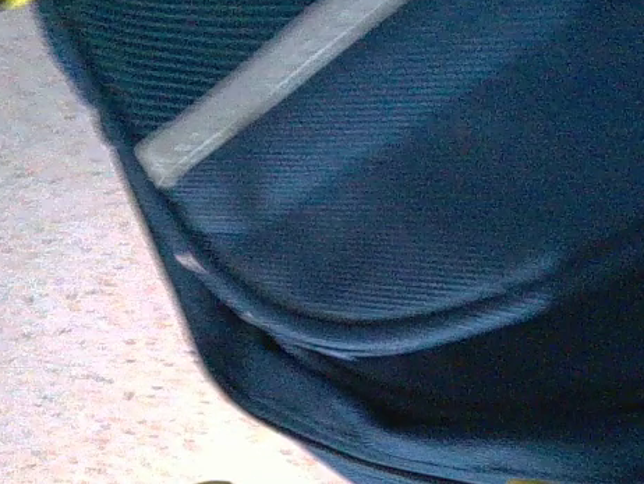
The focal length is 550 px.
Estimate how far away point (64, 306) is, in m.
0.241
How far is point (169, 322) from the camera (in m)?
0.220
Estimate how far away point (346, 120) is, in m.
0.103
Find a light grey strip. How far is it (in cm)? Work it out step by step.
Pixel: (200, 126)
Endpoints: (274, 38), (307, 80)
Apparent size = sqrt((307 - 274)**2 + (80 - 38)**2) = 53 px
True size ~ 1.0 cm
Distance from the camera = focal length * true size / apparent size = 550 * 1.0 / 53 = 10.4 cm
